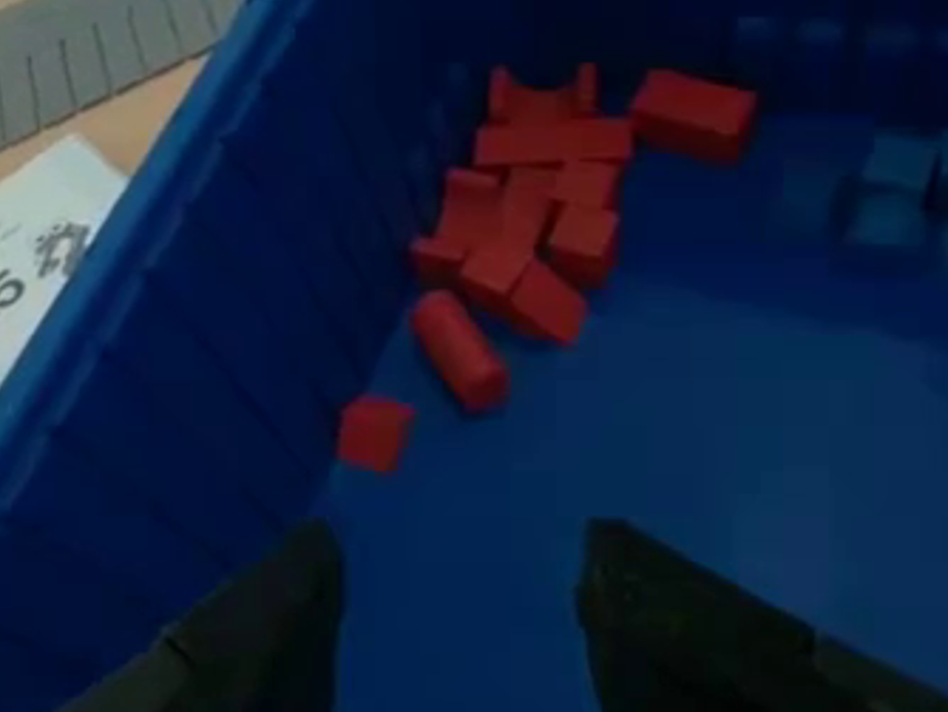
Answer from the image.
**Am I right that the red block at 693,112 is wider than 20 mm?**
yes

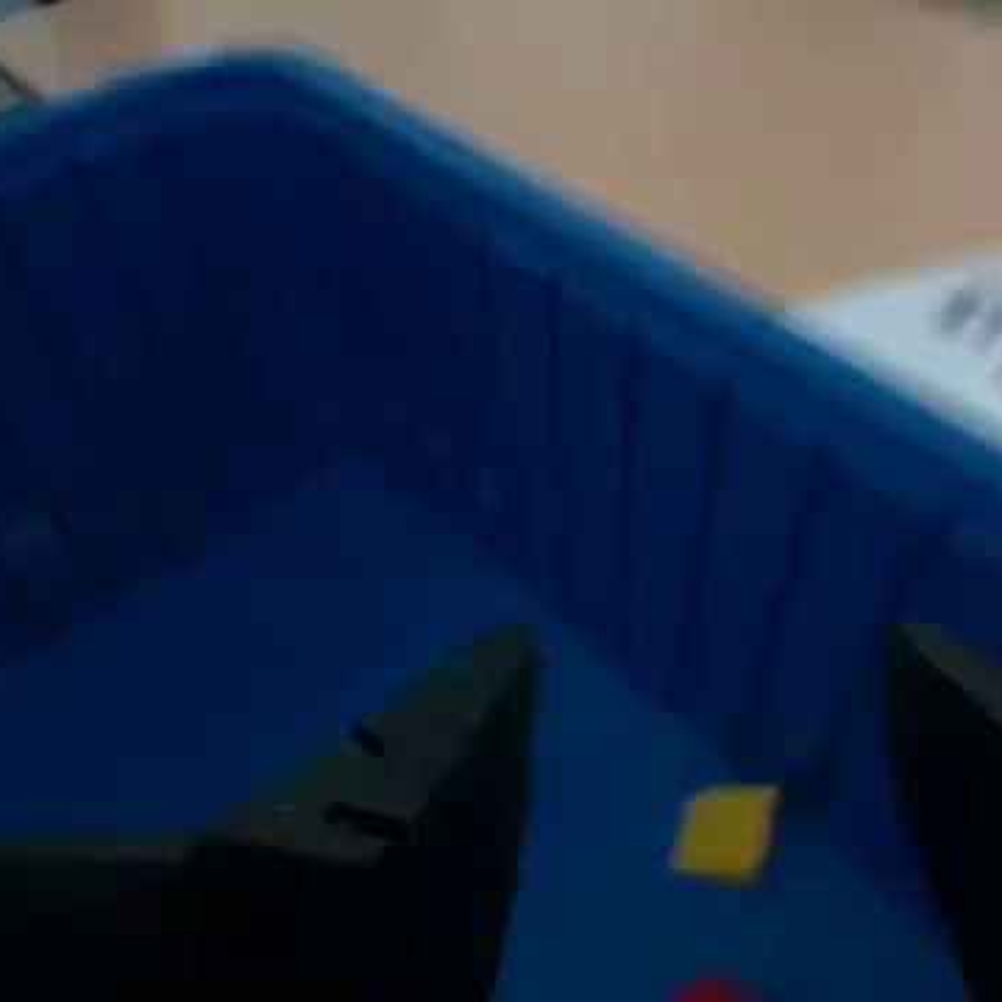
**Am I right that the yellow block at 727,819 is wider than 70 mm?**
no

